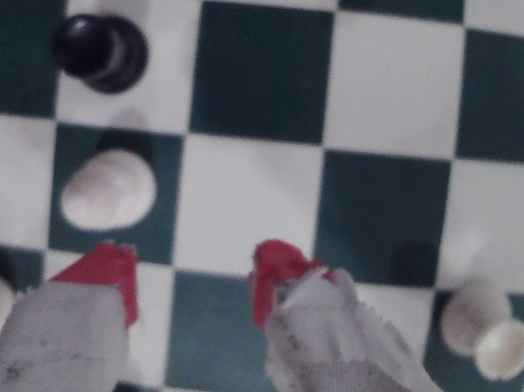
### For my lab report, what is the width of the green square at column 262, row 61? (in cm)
Approximately 3.6 centimeters

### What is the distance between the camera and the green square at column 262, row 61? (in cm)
Approximately 19.5 centimeters

